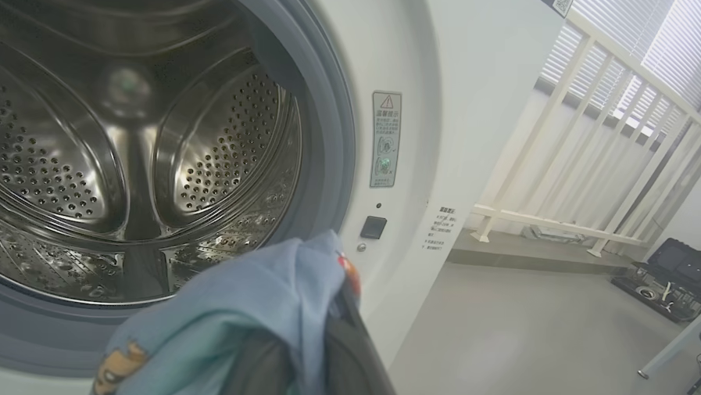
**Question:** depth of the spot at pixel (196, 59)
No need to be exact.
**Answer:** 475 mm

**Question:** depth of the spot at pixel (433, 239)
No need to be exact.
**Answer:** 350 mm

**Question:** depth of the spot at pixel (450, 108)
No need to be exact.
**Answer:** 288 mm

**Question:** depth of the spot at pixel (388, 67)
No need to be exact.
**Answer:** 267 mm

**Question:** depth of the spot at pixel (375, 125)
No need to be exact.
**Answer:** 286 mm

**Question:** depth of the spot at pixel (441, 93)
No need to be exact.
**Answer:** 281 mm

